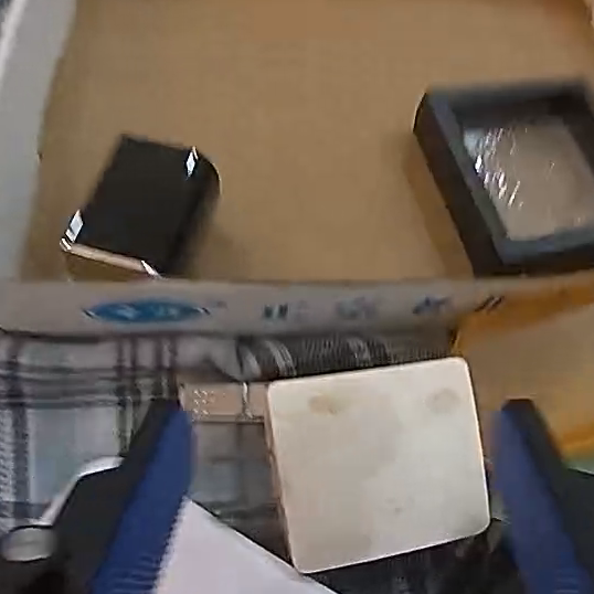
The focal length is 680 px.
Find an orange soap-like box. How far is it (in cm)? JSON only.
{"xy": [573, 375], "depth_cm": 16.1}
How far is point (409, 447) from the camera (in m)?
0.151
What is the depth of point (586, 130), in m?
0.235
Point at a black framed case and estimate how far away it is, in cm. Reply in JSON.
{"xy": [537, 171], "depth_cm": 23.2}
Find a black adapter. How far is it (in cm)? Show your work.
Pixel: (144, 203)
Endpoints: (94, 185), (203, 229)
Span in the image = √((203 - 94)² + (229 - 185)²) = 118 px
Physical span ≈ 3.2 cm
Distance from the camera = focal length · physical span / span in the image = 680 · 3.2 / 118 = 18.4 cm
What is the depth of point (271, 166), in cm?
22.2
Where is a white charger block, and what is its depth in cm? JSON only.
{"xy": [374, 474], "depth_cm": 14.9}
